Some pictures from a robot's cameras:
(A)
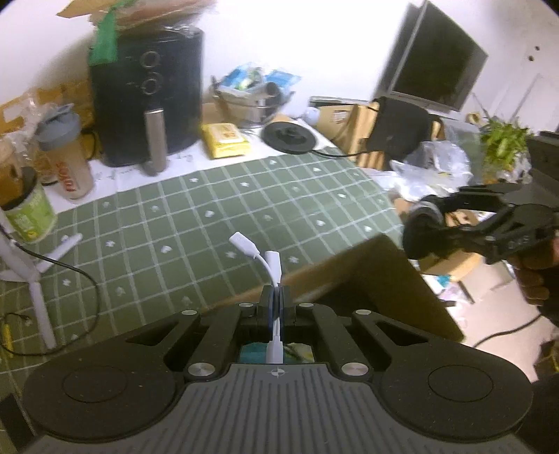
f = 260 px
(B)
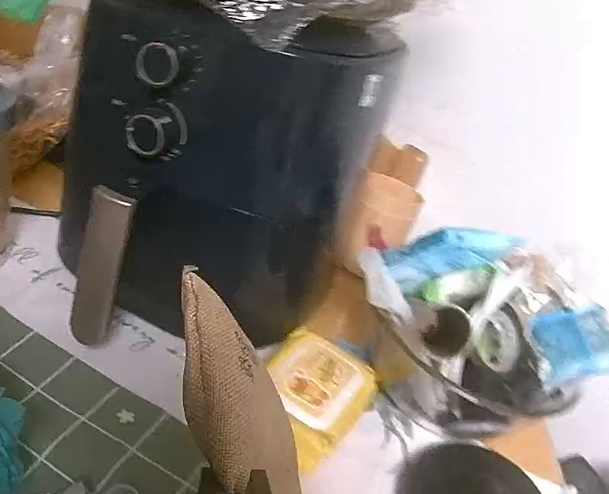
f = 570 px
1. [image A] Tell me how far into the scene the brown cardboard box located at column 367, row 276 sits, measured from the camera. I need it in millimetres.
321 millimetres
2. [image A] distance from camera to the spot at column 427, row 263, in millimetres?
612 millimetres
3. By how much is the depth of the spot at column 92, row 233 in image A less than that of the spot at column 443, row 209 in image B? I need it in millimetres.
351 millimetres
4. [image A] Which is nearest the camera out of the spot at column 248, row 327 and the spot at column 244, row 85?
the spot at column 248, row 327
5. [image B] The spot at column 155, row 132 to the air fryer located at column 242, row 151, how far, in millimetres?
64 millimetres
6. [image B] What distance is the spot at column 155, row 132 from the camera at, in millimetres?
405 millimetres
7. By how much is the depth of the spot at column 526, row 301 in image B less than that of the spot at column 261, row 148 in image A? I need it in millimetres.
124 millimetres
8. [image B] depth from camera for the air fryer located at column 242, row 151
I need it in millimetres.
410 millimetres
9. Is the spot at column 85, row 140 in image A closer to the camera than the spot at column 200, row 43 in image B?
no
